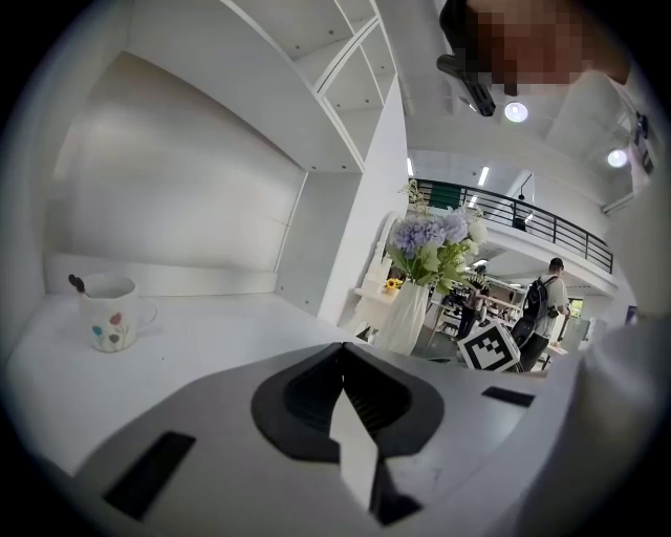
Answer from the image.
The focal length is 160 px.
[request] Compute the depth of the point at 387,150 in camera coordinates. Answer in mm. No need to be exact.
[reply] 1073 millimetres.
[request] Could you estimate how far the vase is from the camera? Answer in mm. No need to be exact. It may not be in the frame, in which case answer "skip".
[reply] 281 millimetres.
